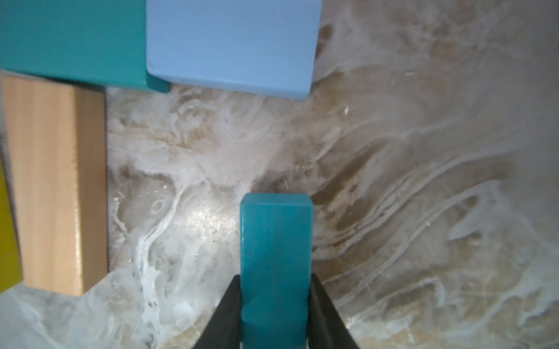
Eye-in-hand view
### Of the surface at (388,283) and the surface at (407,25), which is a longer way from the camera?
the surface at (388,283)

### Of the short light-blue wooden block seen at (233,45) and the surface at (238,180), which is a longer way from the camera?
the surface at (238,180)

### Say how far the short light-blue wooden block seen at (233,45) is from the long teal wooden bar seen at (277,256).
2.9 inches

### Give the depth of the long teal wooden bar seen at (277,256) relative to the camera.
3.1 inches

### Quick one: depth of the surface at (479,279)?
3.7 inches

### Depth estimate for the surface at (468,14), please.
2.9 inches

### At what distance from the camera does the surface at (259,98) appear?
3.3 inches

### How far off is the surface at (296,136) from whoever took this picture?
3.4 inches

